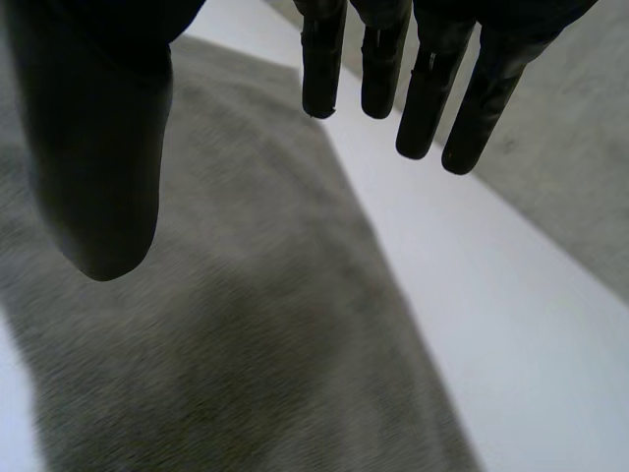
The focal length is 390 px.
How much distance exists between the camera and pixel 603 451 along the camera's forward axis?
372 mm

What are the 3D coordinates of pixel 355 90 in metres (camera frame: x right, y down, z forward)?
(0.078, -0.251, 0.684)

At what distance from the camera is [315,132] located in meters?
0.519

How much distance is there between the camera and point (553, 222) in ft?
2.065

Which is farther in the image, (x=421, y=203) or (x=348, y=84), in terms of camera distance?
(x=348, y=84)

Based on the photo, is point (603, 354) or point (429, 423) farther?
point (603, 354)

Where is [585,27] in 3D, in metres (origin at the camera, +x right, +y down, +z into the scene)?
(0.377, -0.283, 0.527)

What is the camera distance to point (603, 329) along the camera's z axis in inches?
20.87

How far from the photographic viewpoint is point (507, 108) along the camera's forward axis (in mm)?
615

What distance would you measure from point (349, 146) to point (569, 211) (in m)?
0.373

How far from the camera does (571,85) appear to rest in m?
0.557

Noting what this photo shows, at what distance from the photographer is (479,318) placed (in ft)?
1.392

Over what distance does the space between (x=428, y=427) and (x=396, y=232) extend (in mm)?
229

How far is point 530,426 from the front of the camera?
356mm

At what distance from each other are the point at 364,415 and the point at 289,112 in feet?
1.254

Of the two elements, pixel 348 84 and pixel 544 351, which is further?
pixel 348 84

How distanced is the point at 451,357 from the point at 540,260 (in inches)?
12.47

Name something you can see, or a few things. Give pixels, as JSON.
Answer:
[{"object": "towel", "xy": [236, 335]}]
